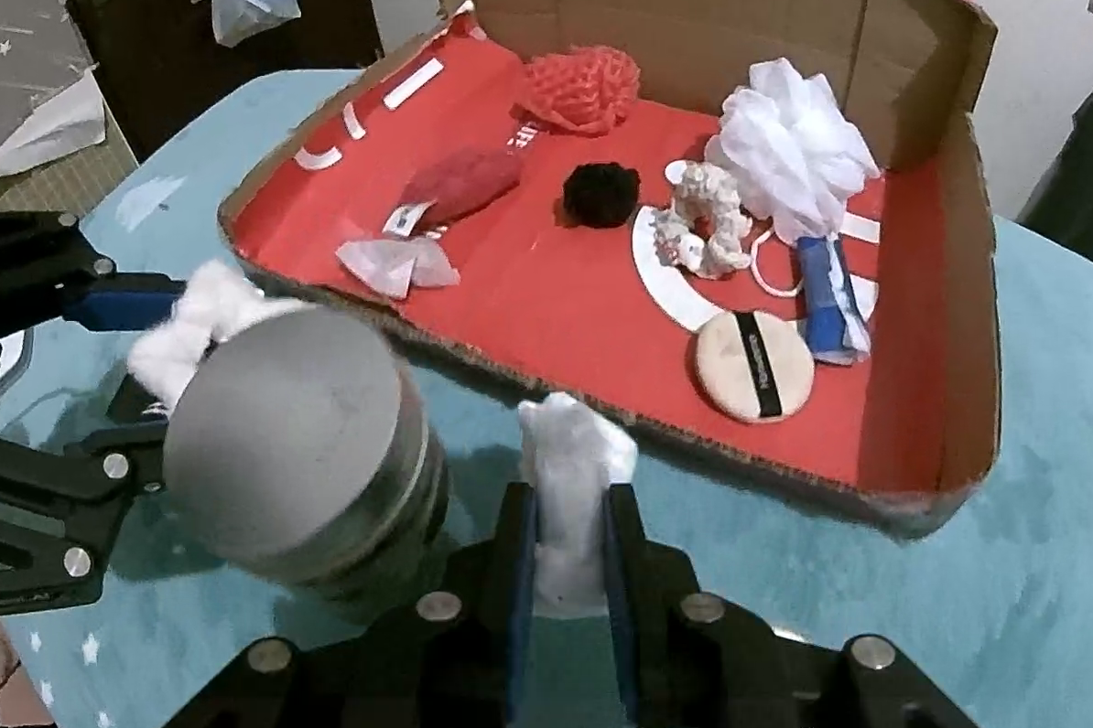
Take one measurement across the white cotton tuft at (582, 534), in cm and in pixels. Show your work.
Real span ~ 4.9 cm
Edges: (575, 399), (587, 617)
Span in the image = sqrt((587 - 575)**2 + (617 - 399)**2) = 218 px
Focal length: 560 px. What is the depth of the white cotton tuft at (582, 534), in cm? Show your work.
Depth = focal length * real span / span in the image = 560 * 4.9 / 218 = 12.6 cm
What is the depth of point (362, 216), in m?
0.307
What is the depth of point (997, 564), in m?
0.177
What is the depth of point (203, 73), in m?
0.965
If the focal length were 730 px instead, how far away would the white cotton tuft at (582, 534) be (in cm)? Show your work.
Depth = focal length * real span / span in the image = 730 * 4.9 / 218 = 16.4 cm
